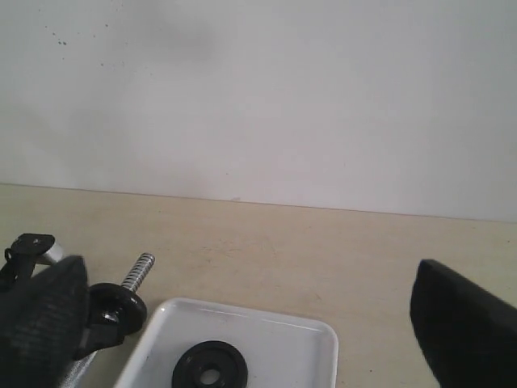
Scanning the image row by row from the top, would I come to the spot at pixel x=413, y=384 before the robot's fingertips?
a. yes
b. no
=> b. no
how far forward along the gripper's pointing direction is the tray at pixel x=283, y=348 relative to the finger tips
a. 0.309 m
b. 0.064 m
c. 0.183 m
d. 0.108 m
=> a. 0.309 m
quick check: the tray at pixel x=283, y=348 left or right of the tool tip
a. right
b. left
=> a. right
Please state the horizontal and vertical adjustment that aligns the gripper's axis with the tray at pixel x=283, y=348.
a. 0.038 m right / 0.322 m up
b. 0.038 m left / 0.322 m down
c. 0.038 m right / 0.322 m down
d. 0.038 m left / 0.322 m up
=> c. 0.038 m right / 0.322 m down
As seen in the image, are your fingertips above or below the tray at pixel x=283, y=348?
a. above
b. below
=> a. above
